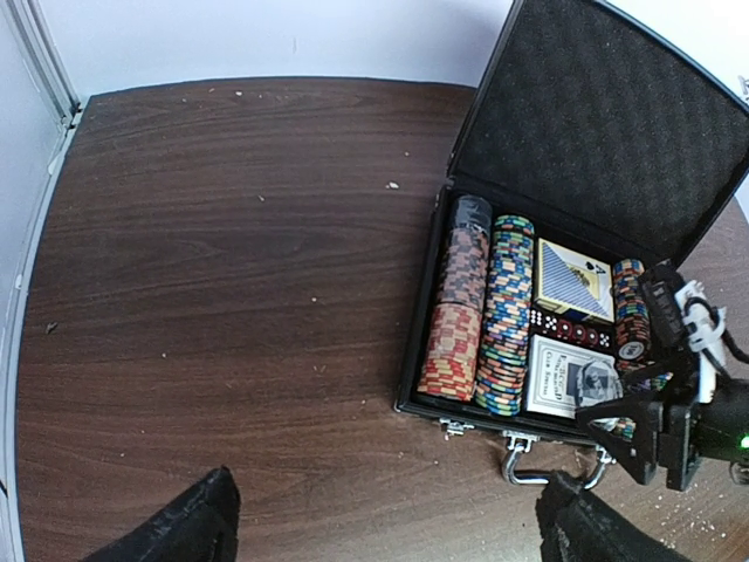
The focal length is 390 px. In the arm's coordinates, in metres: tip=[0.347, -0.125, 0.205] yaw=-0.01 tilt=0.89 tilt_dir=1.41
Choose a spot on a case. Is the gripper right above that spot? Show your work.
Case: at (418, 350)
Going straight down, the gripper lands at: (337, 477)
Offset right in the picture ≈ 0.053 m
Offset up in the picture ≈ 0.093 m
Picture right, in the arm's axes = (cos(yaw), sin(yaw)) = (cos(-0.01), sin(-0.01)) = (1.000, -0.010)
Picture up, in the arm's axes = (-sin(yaw), cos(yaw)) = (0.010, 1.000)
Move = offset right × picture right + offset up × picture up = 0.053 × (1.000, -0.010) + 0.093 × (0.010, 1.000) = (0.054, 0.092) m
Target = tip + move = (0.347, -0.125) + (0.054, 0.092) = (0.401, -0.033) m
Length of the move = √(0.054² + 0.092²) = 0.107 m
Lined up (within 0.02 m)? 0.107 ≥ 0.02, so no
